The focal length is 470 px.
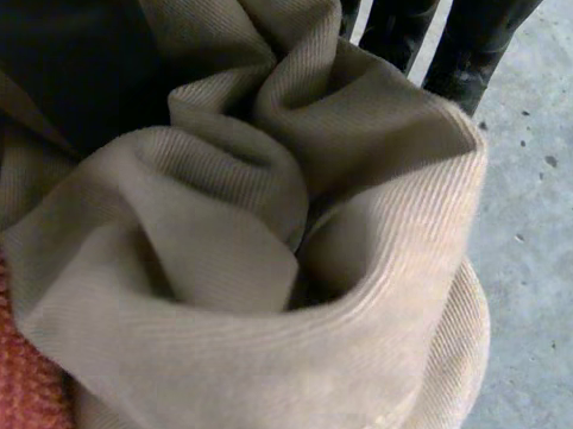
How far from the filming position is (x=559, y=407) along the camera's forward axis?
0.51 meters

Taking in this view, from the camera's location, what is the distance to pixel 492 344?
0.51m

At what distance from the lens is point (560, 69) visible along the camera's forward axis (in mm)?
444

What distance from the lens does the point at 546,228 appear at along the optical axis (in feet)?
1.56

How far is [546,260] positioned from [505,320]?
74 millimetres

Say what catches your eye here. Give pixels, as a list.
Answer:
- beige garment (246, 276)

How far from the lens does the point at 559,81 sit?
446 millimetres

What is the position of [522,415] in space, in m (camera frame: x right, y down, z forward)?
(0.255, 0.217, 0.520)

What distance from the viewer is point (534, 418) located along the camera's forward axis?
0.52 m

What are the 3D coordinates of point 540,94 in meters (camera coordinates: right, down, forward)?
(0.242, -0.115, 0.451)

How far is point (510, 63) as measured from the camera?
0.45 meters

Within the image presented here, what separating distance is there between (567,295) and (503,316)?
0.07 metres

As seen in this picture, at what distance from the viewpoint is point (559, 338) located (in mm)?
496
